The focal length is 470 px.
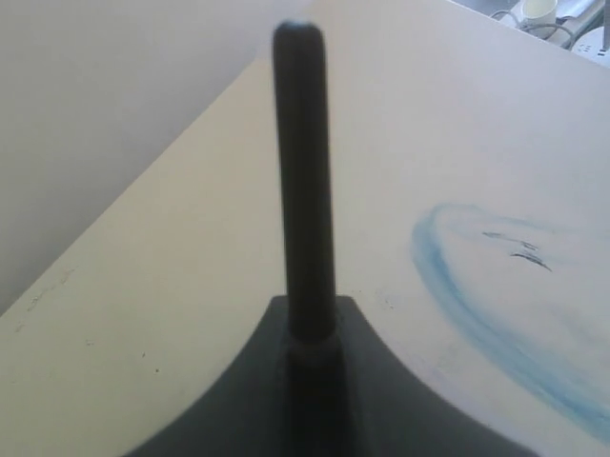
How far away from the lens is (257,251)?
1.248 ft

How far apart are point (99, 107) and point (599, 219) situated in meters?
0.489

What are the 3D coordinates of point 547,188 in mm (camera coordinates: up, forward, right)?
(13, 285, 147)

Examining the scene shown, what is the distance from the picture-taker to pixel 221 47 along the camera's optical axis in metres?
0.559

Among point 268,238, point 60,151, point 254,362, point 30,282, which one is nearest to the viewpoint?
point 254,362

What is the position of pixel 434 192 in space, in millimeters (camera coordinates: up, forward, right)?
(11, 322, 89)

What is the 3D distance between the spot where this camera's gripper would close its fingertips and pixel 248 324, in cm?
24.4

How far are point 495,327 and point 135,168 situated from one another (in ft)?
1.552

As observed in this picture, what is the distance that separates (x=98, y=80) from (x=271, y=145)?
22.6cm

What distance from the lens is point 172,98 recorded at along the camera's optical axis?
22.27 inches

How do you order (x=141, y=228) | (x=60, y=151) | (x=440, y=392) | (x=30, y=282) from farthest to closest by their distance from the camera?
(x=30, y=282) > (x=60, y=151) > (x=141, y=228) > (x=440, y=392)

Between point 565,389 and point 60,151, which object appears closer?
point 565,389

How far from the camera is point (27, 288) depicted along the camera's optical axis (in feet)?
2.025

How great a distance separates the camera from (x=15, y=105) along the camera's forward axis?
19.12 inches

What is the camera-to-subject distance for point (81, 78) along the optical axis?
503 millimetres

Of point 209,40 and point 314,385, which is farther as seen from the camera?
point 209,40

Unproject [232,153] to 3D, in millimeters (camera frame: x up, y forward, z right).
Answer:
(53, 450, -69)

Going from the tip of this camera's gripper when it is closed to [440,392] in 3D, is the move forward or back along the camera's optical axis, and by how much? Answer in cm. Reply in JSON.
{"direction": "forward", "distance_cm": 14.6}

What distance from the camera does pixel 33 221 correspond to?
569mm

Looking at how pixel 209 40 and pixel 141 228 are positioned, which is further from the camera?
pixel 209 40

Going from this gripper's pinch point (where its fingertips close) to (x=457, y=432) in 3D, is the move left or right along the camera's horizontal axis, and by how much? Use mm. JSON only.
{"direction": "right", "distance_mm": 19}

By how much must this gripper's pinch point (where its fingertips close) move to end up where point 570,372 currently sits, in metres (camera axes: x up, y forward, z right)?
(-0.049, 0.119, 0.133)

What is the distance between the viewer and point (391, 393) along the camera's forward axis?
7.7cm

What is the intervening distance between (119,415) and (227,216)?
0.181m

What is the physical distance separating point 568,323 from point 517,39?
204 mm

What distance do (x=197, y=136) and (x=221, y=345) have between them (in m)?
0.227

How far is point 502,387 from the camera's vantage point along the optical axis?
252 millimetres
